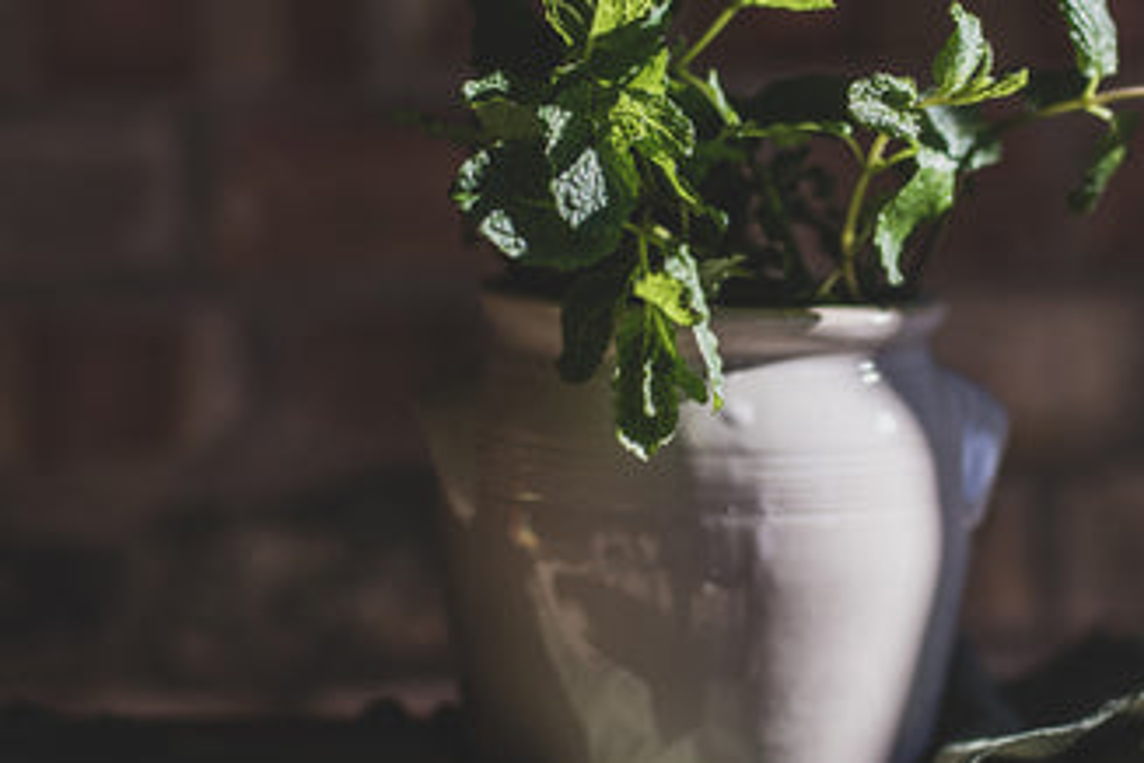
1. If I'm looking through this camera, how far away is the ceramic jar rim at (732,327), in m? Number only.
0.808
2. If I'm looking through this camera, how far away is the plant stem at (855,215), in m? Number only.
0.829
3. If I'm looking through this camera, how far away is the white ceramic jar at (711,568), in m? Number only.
0.806
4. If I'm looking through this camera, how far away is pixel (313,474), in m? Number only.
1.223
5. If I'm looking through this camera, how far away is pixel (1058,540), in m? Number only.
1.242
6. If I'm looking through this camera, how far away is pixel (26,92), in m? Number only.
1.193
